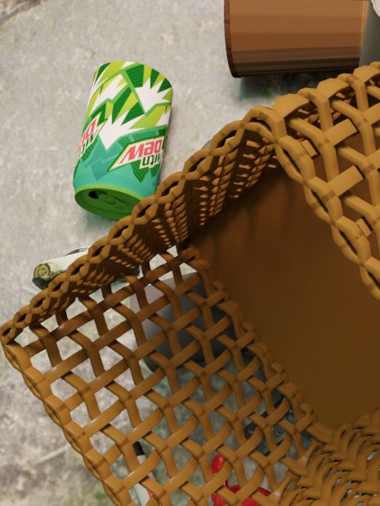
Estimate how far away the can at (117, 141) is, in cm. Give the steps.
Endpoints: (138, 62), (106, 218)
True size: about 16.2 cm
Size in the image = sqrt((138 - 106)^2 + (218 - 62)^2) = 159 px
Focal length: about 750 px
Depth = focal length * true size / size in the image = 750 * 16.2 / 159 = 76.4 cm
